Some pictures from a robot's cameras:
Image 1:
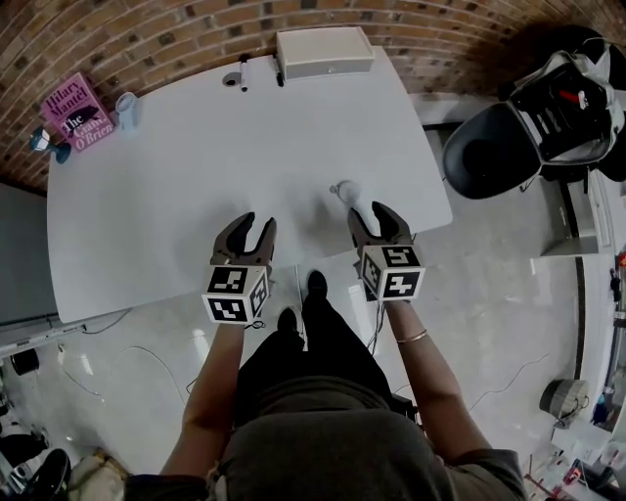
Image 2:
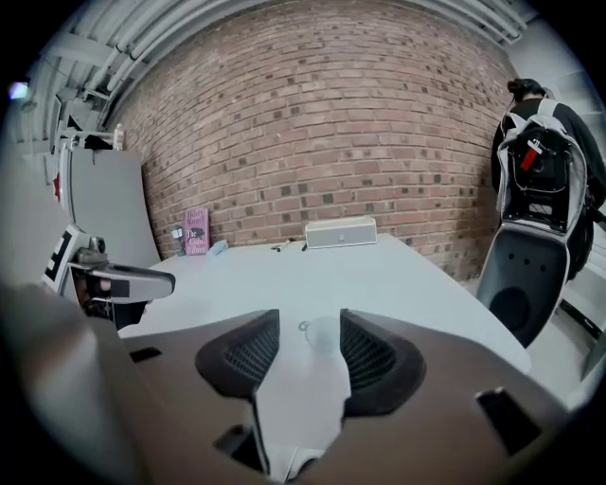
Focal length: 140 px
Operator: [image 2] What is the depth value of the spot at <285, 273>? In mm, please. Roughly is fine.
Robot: Roughly 372 millimetres.
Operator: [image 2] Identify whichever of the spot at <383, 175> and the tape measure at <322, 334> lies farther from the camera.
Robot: The spot at <383, 175>.
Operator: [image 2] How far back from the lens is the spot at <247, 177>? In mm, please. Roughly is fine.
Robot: Approximately 600 millimetres.
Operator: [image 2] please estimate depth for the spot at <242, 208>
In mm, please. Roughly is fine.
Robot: Maybe 646 millimetres.
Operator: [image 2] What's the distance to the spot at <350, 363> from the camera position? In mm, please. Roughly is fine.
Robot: 86 millimetres from the camera.
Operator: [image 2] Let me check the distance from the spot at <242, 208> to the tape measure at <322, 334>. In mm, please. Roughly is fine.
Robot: Just about 638 millimetres.
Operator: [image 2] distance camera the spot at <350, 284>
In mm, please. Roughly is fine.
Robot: Close to 282 millimetres.
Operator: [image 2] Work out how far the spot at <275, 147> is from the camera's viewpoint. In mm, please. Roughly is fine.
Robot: About 549 millimetres from the camera.
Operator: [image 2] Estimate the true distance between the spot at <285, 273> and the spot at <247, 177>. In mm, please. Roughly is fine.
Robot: Approximately 491 millimetres.
